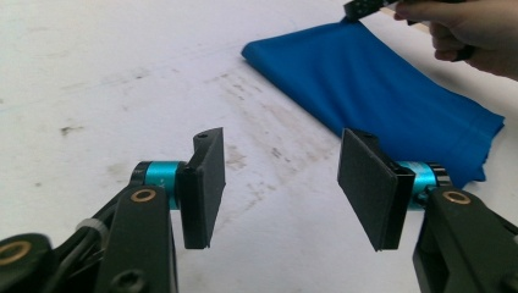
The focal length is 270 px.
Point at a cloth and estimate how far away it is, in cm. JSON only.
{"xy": [337, 70], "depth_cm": 28.4}
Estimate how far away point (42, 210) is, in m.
0.142
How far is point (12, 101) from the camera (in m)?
0.190
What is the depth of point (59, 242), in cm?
13.0
